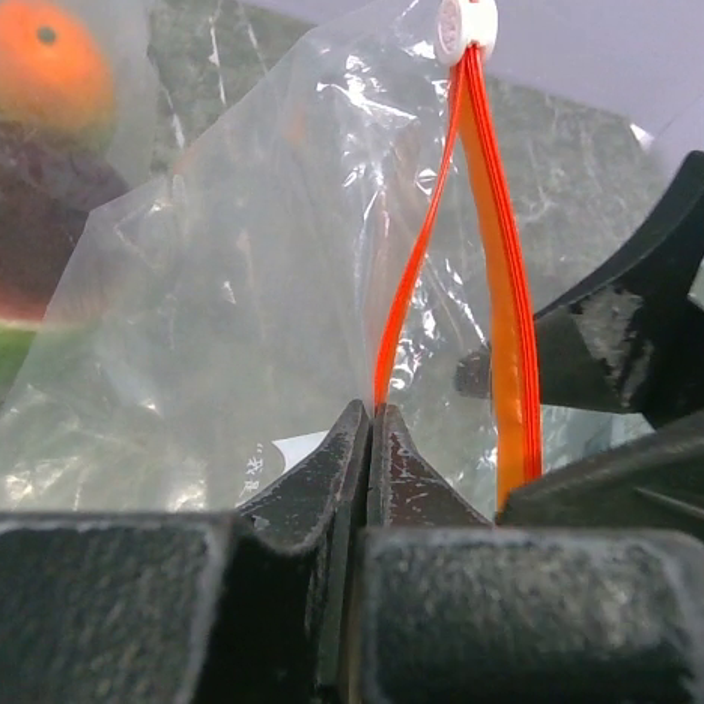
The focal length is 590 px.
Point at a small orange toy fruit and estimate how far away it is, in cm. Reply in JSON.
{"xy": [45, 75], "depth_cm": 25.6}
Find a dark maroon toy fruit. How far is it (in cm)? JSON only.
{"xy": [15, 193], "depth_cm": 25.3}
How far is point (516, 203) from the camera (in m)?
0.620
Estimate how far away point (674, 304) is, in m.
0.210
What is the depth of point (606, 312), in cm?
20.8
